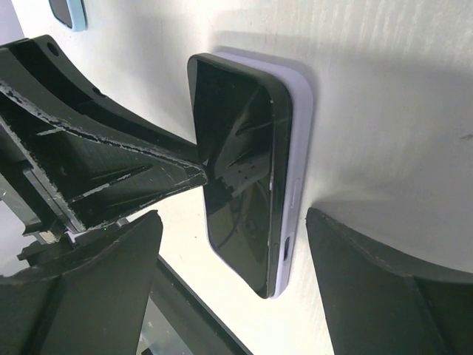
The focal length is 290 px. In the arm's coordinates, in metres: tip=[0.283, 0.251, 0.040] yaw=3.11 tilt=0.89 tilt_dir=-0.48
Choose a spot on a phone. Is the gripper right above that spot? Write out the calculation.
Phone: at (253, 105)
Where the gripper would land: (252, 205)
Gap right in the picture: about 0.003 m
Gap up in the picture: about 0.057 m
Picture right, in the arm's axes = (cos(yaw), sin(yaw)) = (cos(3.11), sin(3.11)) = (-1.000, 0.032)
Picture up, in the arm's axes = (-sin(yaw), cos(yaw)) = (-0.032, -1.000)
Move = gap right * picture right + gap up * picture up = 0.003 * (-1.000, 0.032) + 0.057 * (-0.032, -1.000) = (-0.005, -0.057) m
New position = tip + move = (0.283, 0.251) + (-0.005, -0.057) = (0.278, 0.194) m
Distance to move = sqrt((-0.005)^2 + (-0.057)^2) = 0.057 m
Lined up (within 0.02 m)? 0.057 >= 0.02, so no
